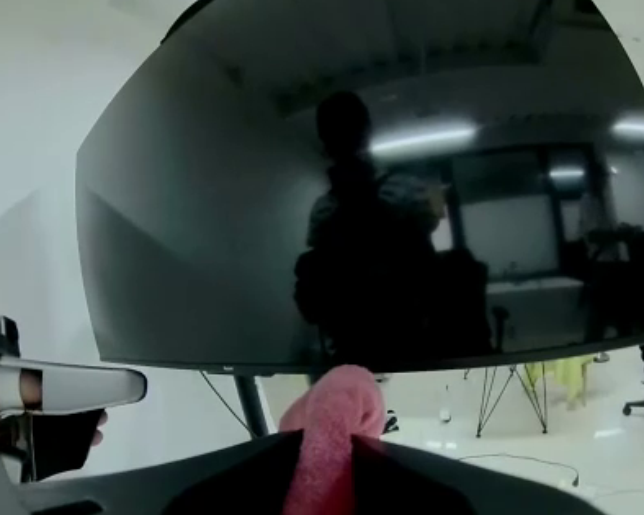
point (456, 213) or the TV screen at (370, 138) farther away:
TV screen at (370, 138)
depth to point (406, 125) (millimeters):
243
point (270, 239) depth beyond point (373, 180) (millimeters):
47
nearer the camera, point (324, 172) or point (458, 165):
point (458, 165)
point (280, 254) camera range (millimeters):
296
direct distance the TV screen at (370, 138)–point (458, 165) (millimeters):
94
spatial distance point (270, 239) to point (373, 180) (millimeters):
137
